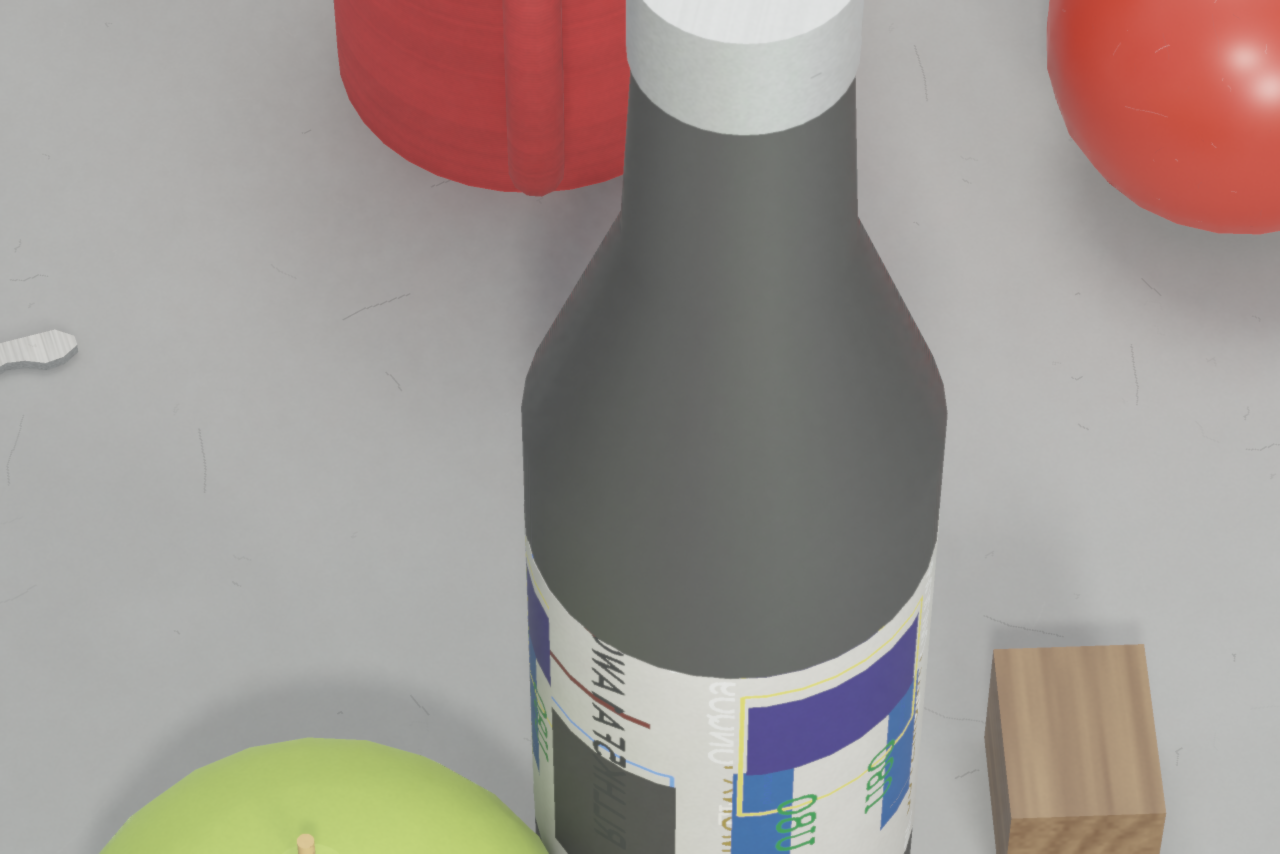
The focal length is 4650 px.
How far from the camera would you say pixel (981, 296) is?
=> approx. 0.845 m
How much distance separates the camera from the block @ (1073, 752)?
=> approx. 0.753 m
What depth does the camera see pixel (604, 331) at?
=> approx. 0.627 m
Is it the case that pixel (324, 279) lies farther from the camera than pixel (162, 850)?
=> yep
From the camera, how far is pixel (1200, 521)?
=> approx. 0.814 m
